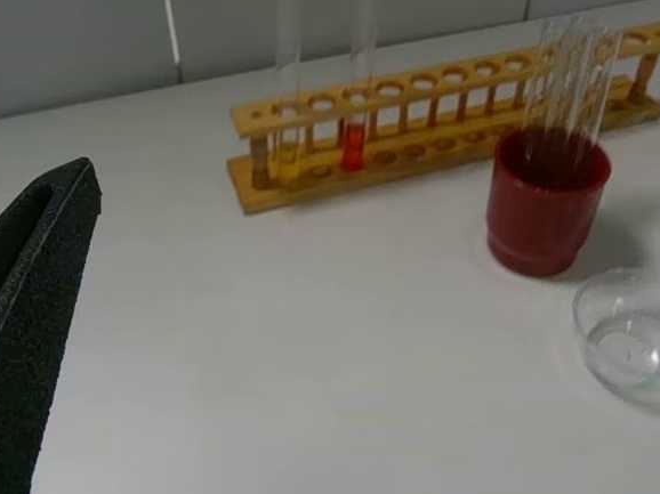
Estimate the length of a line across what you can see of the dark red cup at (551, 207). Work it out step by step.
Physical size ≈ 7.3 cm
Edge pixels: (490, 196), (594, 216)
Apparent size = √((594 - 490)² + (216 - 196)²) = 106 px
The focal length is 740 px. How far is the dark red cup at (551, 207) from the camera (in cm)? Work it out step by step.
Distance from the camera = focal length · physical size / apparent size = 740 · 7.3 / 106 = 51.0 cm
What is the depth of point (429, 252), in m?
0.57
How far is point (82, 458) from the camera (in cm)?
44.8
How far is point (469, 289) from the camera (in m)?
0.54
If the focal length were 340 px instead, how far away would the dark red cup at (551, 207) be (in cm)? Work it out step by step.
Distance from the camera = focal length · physical size / apparent size = 340 · 7.3 / 106 = 23.4 cm
